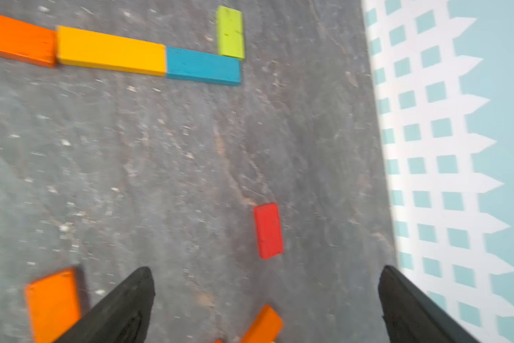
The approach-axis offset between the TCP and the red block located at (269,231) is 17.4 cm.
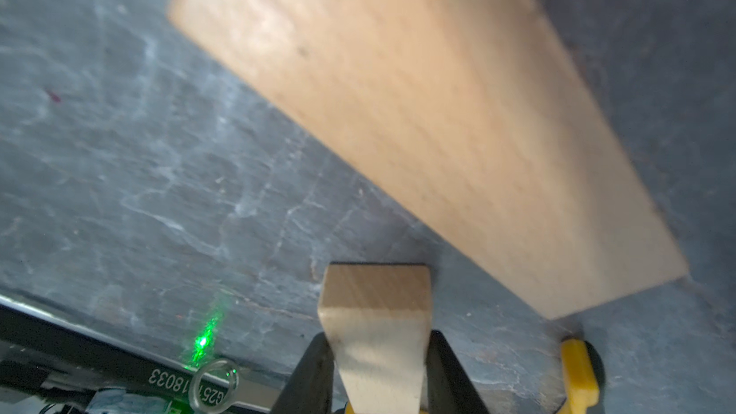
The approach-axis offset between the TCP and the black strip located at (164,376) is 2.1 cm.
